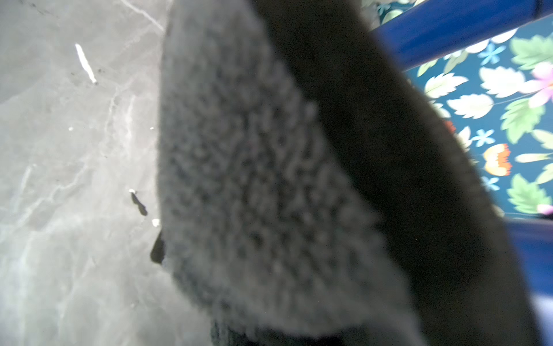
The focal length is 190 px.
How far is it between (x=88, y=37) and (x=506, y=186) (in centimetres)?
64.9

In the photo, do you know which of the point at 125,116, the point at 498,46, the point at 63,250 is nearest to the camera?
the point at 63,250

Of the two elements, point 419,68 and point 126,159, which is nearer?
point 126,159

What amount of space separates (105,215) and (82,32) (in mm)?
91

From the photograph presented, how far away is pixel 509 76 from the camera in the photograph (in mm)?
368

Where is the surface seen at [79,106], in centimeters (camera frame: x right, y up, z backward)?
(-10.7, 3.0, -10.0)

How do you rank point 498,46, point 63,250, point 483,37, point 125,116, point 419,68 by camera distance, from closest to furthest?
1. point 63,250
2. point 125,116
3. point 483,37
4. point 498,46
5. point 419,68

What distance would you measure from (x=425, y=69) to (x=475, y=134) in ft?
0.564

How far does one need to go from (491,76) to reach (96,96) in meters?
0.598

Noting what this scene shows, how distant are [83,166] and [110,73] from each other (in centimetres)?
5.1

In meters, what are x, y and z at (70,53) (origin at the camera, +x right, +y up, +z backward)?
(-0.110, 0.055, -0.099)

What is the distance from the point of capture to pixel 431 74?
1.452 ft

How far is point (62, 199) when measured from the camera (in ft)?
0.306

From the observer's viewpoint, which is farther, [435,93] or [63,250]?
[435,93]

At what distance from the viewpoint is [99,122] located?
0.105m

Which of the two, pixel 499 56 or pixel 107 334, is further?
pixel 499 56

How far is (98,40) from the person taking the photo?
0.107 meters

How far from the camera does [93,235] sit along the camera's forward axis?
99 mm

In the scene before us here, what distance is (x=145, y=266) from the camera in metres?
0.113

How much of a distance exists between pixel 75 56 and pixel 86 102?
22 millimetres

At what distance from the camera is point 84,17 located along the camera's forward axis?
0.104 meters

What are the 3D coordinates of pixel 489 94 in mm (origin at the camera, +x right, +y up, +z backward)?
(412, 139, -390)

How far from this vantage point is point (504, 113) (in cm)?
38.2
